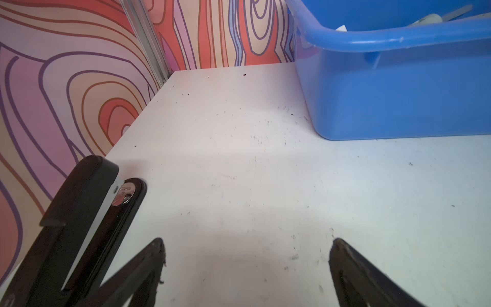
How far are the fingers' ends from the black stapler seen at (92, 209) (mm)?
About 151 millimeters
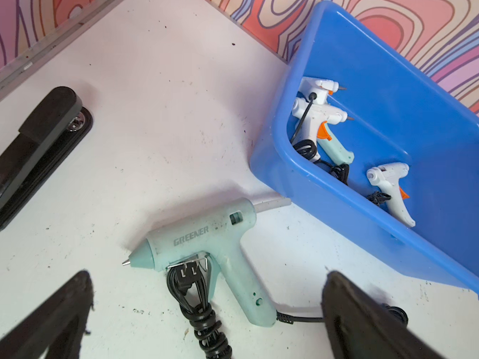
How far are the fingers' ends from the pale green glue gun (mm)?
About 193 millimeters
